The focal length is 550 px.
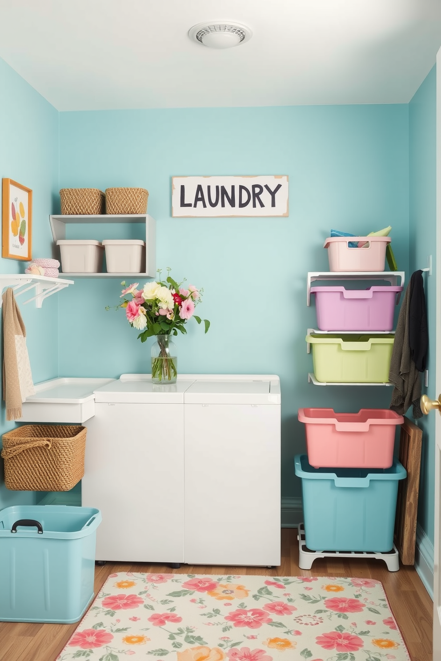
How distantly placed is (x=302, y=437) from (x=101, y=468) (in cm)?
118

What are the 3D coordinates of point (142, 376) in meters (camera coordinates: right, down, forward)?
(-0.46, 0.27, 3.21)

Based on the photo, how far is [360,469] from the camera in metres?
3.06

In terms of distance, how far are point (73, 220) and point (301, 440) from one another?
1853 millimetres

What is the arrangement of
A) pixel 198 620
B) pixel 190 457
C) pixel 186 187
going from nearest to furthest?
pixel 198 620 < pixel 190 457 < pixel 186 187

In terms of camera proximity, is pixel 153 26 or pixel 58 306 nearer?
pixel 153 26

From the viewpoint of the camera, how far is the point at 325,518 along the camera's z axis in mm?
2771

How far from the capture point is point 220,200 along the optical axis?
3.20m

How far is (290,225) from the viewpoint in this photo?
3.19 metres

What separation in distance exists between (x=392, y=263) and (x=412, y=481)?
113 centimetres

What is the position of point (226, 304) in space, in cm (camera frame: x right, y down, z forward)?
(4, -15, 323)

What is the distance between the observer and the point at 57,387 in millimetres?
3096

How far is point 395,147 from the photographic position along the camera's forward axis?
312 centimetres

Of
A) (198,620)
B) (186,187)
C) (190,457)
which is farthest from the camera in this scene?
(186,187)

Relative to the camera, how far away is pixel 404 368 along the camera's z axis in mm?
2656

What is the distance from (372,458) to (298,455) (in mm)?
465

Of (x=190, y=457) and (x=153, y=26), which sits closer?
(x=153, y=26)

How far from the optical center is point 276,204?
318cm

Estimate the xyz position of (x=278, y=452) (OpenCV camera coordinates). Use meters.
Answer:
(0.28, 0.60, 2.69)

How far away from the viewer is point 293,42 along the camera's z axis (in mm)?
2398

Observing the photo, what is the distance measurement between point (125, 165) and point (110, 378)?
49.9 inches

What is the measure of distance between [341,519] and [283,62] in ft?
7.37
